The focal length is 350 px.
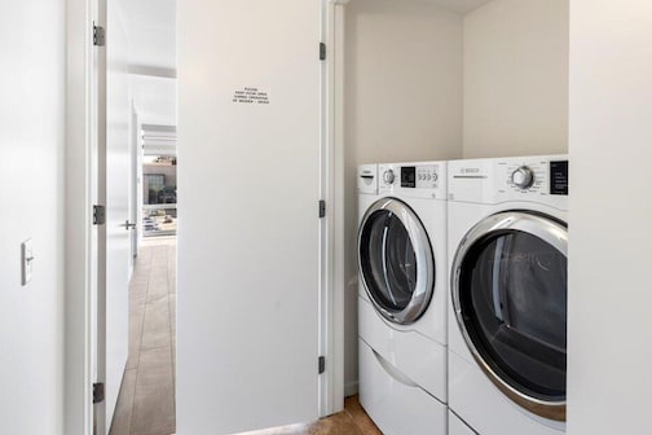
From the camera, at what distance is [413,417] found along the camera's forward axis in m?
1.52

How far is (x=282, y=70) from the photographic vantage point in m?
1.67

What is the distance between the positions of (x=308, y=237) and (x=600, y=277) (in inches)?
52.4

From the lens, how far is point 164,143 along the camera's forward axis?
830 centimetres

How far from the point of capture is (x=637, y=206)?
50 cm

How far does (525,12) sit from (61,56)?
2.27 m

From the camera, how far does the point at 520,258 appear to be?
1040mm

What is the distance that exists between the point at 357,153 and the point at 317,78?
0.48 m

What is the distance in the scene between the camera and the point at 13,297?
3.04ft

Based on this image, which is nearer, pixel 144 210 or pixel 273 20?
pixel 273 20

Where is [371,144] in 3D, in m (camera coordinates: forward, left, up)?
(2.03, -0.27, 0.44)

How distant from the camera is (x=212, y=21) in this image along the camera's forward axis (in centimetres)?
157

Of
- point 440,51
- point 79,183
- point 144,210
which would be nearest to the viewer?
point 79,183

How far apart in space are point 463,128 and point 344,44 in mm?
999

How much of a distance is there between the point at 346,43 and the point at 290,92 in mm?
537

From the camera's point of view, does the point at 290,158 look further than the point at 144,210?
No

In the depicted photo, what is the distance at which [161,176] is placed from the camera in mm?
8820

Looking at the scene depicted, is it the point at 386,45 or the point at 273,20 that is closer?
the point at 273,20

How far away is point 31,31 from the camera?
1027 millimetres

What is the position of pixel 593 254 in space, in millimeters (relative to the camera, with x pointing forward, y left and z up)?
(572, -448, -60)

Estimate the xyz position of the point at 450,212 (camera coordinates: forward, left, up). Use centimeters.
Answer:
(126, -46, 2)

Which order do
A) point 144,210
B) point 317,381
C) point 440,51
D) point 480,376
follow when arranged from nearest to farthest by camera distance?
point 480,376 → point 317,381 → point 440,51 → point 144,210

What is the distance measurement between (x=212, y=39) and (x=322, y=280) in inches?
50.3
